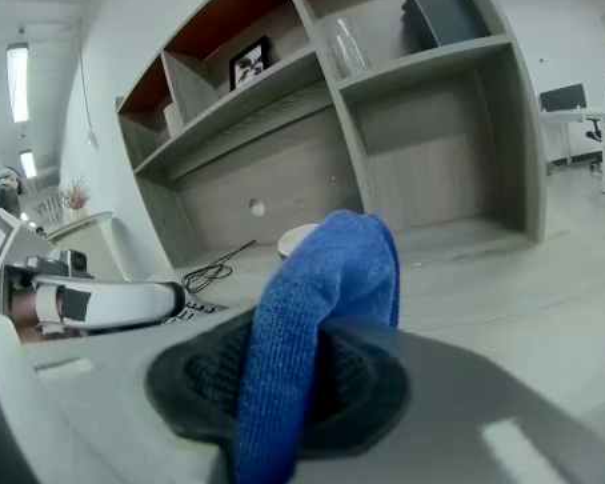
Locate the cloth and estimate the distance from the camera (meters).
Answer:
x=323, y=282, 0.084 m
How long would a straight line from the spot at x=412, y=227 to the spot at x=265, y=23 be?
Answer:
0.549 m
